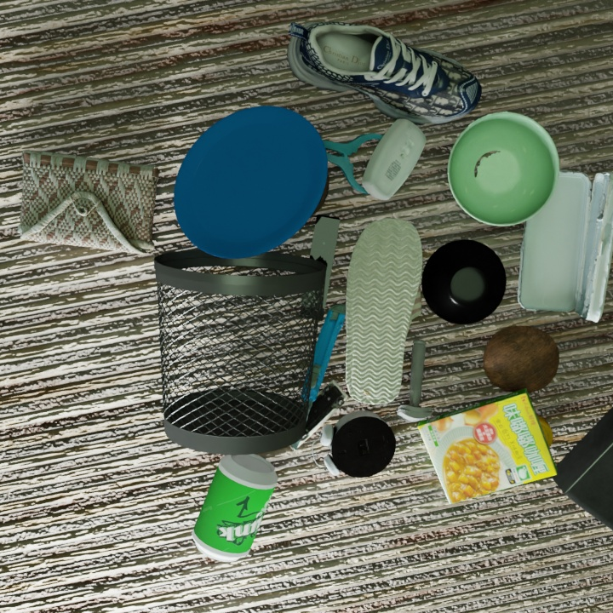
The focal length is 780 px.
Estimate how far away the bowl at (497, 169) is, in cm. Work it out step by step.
Edge pixels: (503, 111), (503, 226)
Actual span parallel to the image plane ~ 15.9 cm
Apparent span = 226 - 111 = 115 px
Depth = focal length * actual span / apparent span = 780 * 15.9 / 115 = 107.8 cm
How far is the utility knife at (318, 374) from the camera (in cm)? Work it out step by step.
Edge pixels: (334, 304), (300, 445)
Actual span parallel to the image plane ~ 20.8 cm
Apparent span = sqrt((334 - 300)**2 + (445 - 304)**2) = 145 px
Depth = focal length * actual span / apparent span = 780 * 20.8 / 145 = 111.9 cm
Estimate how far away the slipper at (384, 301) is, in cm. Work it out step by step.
Edge pixels: (393, 218), (366, 405)
Actual span parallel to the image plane ~ 26.8 cm
Apparent span = sqrt((393 - 366)**2 + (405 - 218)**2) = 189 px
Depth = focal length * actual span / apparent span = 780 * 26.8 / 189 = 110.6 cm
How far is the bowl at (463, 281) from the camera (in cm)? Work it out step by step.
Edge pixels: (421, 281), (506, 281)
Actual span parallel to the image plane ~ 12.1 cm
Apparent span = 506 - 421 = 85 px
Depth = focal length * actual span / apparent span = 780 * 12.1 / 85 = 111.0 cm
